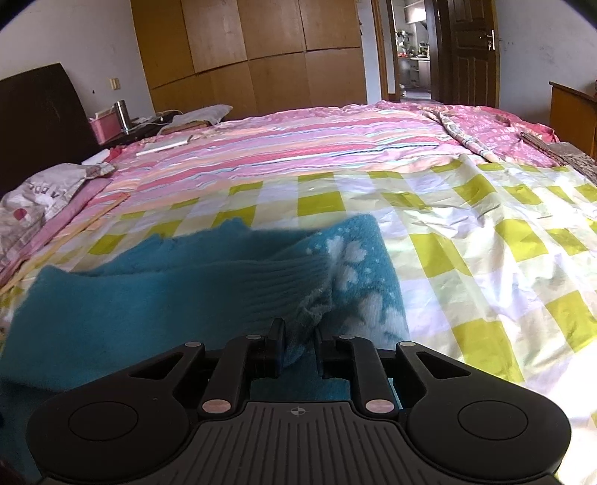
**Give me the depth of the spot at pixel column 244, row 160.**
Roughly 571 mm

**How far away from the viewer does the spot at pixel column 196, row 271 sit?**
Roughly 225 mm

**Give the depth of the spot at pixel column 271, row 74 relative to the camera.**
Roughly 1726 mm

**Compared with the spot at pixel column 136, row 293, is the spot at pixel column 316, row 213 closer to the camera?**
No

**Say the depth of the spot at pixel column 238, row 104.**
Roughly 1868 mm

